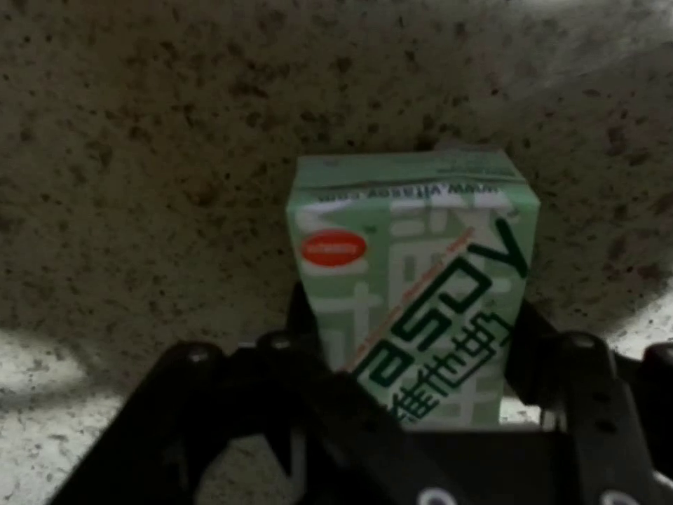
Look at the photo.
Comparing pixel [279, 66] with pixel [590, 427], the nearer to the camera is pixel [590, 427].
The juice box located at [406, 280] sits 13.9 cm from the camera.
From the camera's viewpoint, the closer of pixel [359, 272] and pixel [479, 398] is pixel [359, 272].
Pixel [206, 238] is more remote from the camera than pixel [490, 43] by 3.2 cm.
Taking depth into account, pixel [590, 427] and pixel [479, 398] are 7.0 cm apart.
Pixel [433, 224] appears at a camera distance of 13.0 cm.
